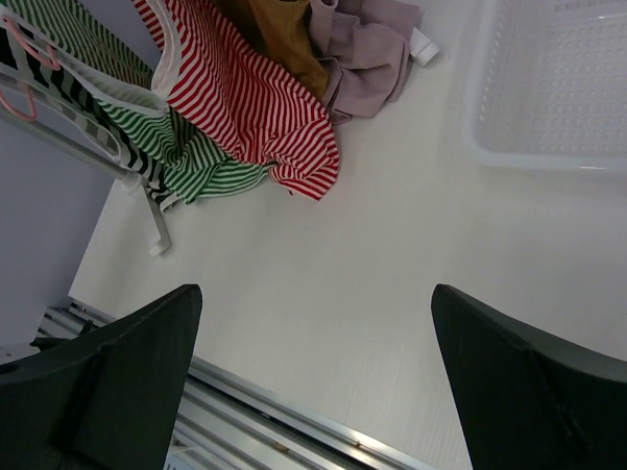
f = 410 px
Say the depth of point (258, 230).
Close to 60.0 cm.
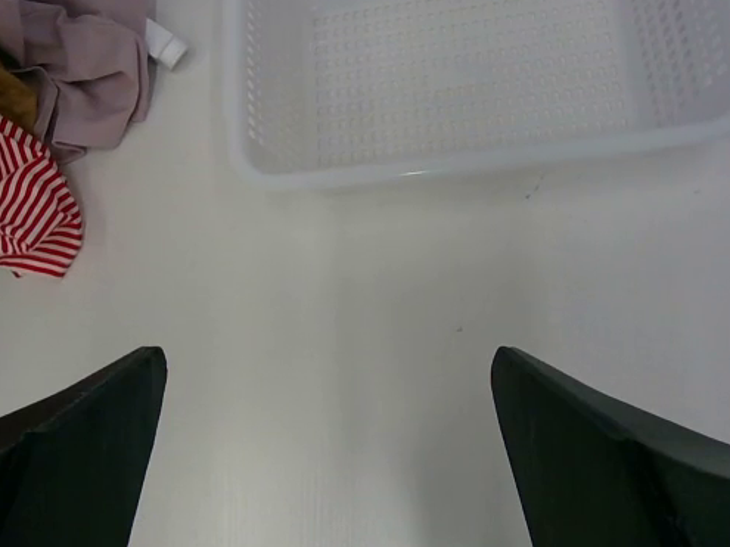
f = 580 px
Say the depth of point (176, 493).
Close to 45.3 cm.
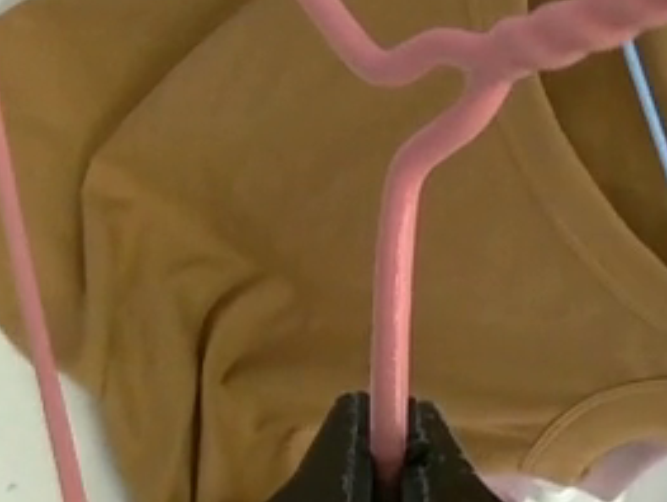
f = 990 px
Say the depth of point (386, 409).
Close to 13.2 cm.
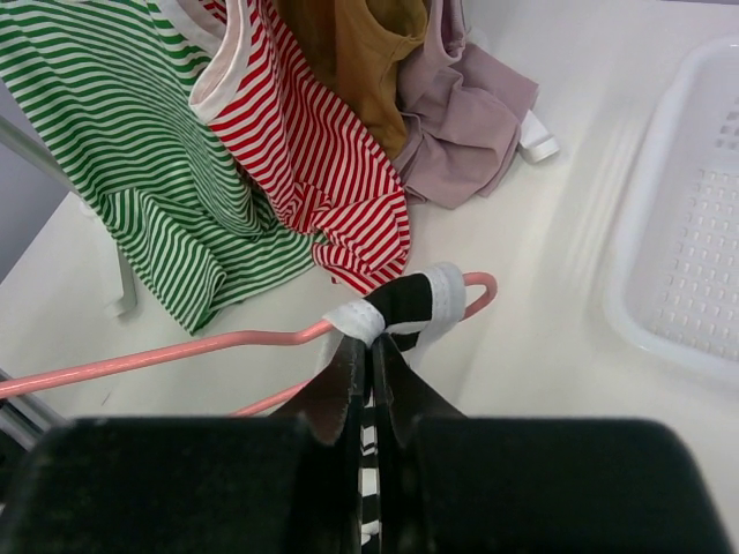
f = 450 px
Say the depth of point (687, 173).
Close to 39.8 cm.
